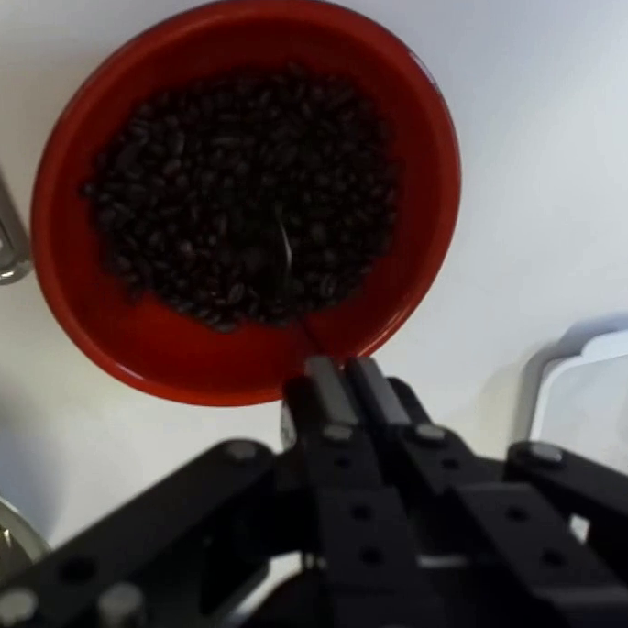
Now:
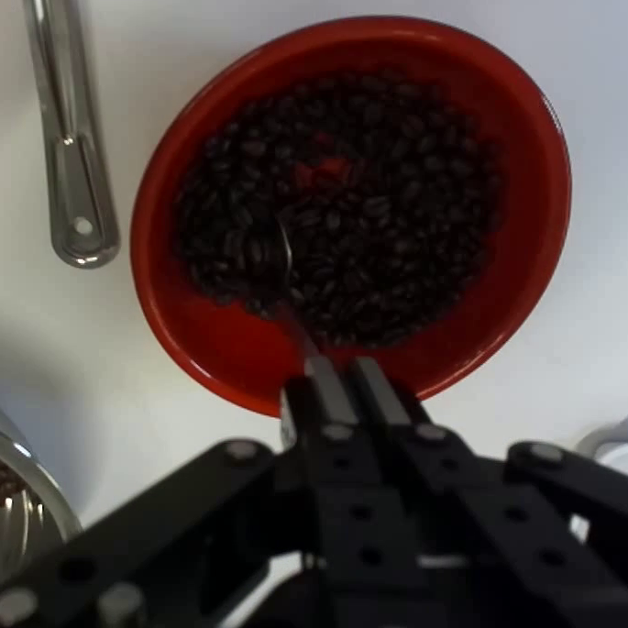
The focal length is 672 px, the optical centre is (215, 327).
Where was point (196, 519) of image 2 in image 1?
on the gripper
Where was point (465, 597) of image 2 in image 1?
on the gripper
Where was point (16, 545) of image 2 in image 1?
out of view
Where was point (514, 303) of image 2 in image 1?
[429, 247]
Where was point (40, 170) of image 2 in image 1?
out of view
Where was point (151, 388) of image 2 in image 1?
[97, 391]
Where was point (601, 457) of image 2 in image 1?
[547, 377]
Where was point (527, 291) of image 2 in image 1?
[439, 232]
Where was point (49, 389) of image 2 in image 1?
out of view
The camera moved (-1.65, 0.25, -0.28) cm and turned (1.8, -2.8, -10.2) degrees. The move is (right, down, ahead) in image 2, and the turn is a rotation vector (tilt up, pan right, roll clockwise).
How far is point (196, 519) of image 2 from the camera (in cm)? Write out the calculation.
Match in image 1: it moves with the camera, so can't triangulate
Depth ≈ 10.3 cm
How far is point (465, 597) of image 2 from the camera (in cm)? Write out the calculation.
Match in image 1: it moves with the camera, so can't triangulate
Depth ≈ 9.1 cm
